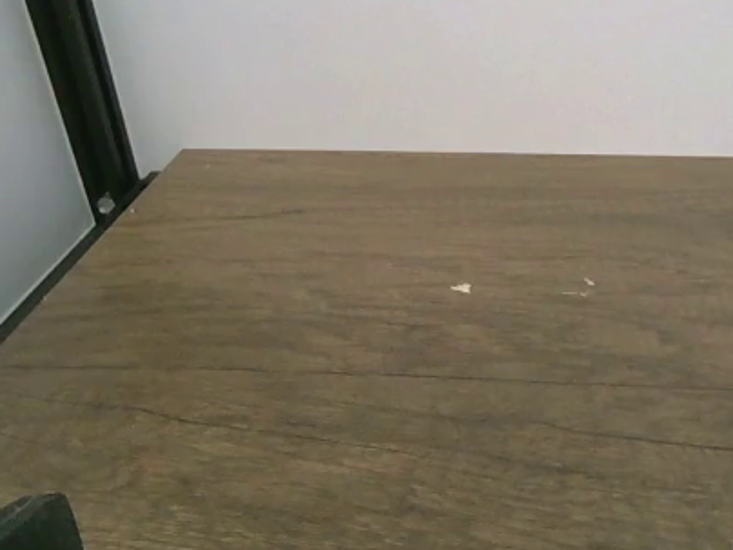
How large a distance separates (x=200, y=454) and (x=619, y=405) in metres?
0.165

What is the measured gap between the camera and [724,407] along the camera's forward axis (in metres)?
0.272

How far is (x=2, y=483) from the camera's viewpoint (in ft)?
0.888

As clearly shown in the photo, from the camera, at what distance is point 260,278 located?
1.237 feet

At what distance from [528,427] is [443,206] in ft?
0.614

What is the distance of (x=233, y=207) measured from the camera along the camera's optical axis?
44.7 centimetres

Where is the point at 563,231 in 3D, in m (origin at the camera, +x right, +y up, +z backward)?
(0.111, 0.024, -0.394)

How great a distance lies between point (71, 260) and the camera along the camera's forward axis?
0.475 metres

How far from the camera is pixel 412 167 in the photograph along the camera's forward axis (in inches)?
18.83

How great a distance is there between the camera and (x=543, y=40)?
442 mm

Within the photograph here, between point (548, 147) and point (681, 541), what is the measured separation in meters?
0.310

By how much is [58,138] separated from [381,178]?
221 mm

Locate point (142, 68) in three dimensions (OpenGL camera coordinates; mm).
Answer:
(-155, 144, -501)

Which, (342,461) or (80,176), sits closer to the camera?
(342,461)

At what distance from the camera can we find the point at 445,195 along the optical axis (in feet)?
1.448

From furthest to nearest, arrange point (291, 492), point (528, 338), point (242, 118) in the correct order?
point (242, 118), point (528, 338), point (291, 492)

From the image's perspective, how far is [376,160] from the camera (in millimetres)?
491

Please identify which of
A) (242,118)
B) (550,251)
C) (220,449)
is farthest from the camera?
(242,118)

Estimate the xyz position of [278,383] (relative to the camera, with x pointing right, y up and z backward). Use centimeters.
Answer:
(-3.7, -4.6, -30.5)

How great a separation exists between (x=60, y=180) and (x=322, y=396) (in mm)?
296

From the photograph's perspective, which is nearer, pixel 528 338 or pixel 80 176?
pixel 528 338

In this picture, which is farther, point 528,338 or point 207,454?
point 528,338

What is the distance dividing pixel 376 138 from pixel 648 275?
0.727ft
